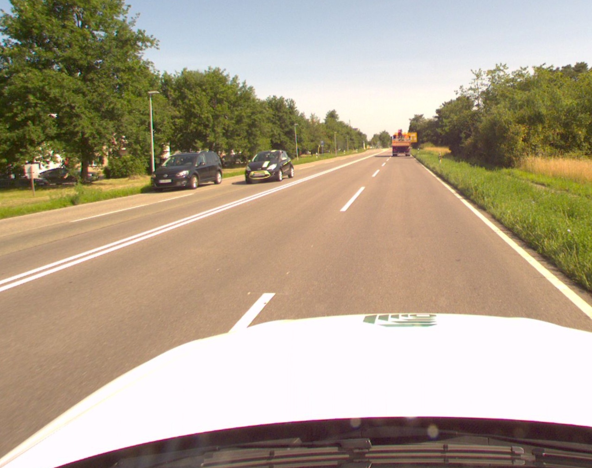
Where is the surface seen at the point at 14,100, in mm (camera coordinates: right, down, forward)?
(-15371, -7650, 28323)

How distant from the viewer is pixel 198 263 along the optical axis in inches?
261

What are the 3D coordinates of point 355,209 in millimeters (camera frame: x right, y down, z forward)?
(1480, -553, 10774)

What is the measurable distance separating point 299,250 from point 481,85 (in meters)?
49.0

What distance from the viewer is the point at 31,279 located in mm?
6337

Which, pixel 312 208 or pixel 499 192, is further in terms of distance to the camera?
pixel 312 208

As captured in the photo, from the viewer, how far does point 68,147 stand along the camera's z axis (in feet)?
91.7

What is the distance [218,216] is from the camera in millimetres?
10861

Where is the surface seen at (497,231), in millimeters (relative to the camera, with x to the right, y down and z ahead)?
(3523, 6, 7445)

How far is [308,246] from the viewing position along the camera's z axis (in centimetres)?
713

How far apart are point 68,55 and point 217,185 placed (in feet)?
43.1

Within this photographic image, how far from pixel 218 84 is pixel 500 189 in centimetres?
4152

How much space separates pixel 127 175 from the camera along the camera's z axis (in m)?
47.2

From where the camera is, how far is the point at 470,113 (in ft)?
148

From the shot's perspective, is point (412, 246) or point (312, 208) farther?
point (312, 208)

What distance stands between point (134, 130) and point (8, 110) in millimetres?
7865

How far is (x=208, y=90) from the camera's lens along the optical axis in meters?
46.1

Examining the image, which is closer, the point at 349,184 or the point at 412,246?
the point at 412,246

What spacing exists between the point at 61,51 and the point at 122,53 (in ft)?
10.9

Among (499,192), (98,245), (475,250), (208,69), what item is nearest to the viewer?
(475,250)

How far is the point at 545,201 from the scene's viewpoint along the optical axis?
8.33 metres

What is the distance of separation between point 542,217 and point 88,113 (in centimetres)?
2692

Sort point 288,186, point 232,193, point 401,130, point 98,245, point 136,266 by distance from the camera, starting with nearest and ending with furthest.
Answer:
point 136,266 < point 98,245 < point 232,193 < point 288,186 < point 401,130
